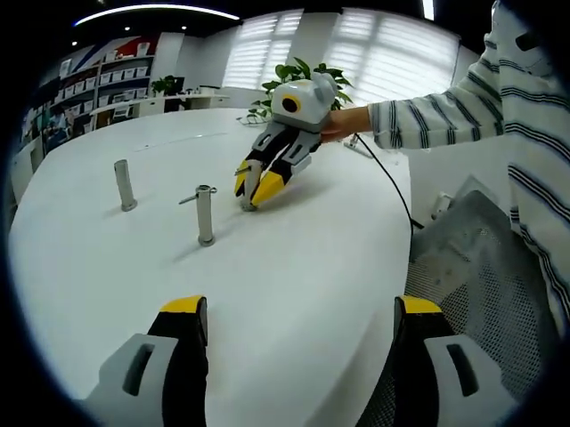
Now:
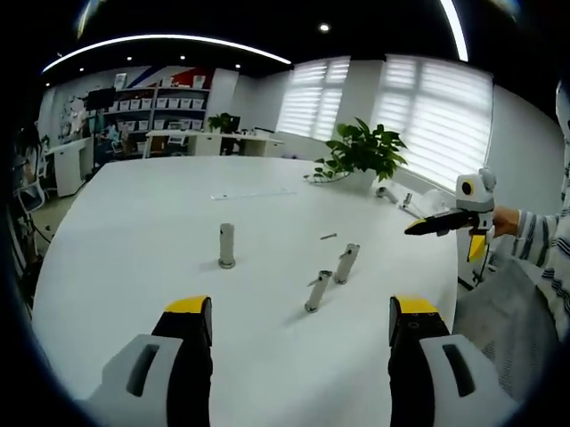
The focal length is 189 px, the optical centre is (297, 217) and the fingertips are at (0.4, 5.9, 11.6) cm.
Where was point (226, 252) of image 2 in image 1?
[125, 193]
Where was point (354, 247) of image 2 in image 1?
[255, 163]
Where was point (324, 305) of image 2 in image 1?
[223, 237]
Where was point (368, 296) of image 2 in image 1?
[285, 226]
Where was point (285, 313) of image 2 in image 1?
[178, 247]
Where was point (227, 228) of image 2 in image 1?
[120, 164]
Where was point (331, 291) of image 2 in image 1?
[234, 220]
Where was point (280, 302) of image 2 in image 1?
[173, 237]
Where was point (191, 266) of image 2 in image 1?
[95, 215]
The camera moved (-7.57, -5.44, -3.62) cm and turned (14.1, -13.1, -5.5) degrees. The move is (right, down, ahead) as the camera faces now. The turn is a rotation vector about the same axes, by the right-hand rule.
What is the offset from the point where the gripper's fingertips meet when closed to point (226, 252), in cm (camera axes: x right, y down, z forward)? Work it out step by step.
Same point in image 1: (125, 193)
Lens distortion: too large to triangulate
Estimated depth ≈ 24.7 cm
Right of the camera ≈ -9.9 cm
Down from the camera ≈ 4.9 cm
Offset = (right, down, depth) − fingertips = (-9.9, 4.9, 24.7) − (0.4, 5.9, 11.6) = (-10.3, -1.0, 13.1) cm
Between the fingers? no
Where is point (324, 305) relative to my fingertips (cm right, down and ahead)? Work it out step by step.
Same point in image 1: (223, 237)
Lens distortion: too large to triangulate
Estimated depth ≈ 23.5 cm
Right of the camera ≈ 3.6 cm
Down from the camera ≈ 12.0 cm
Offset = (right, down, depth) − fingertips = (3.6, 12.0, 23.5) − (0.4, 5.9, 11.6) = (3.2, 6.1, 11.9) cm
Between the fingers? no
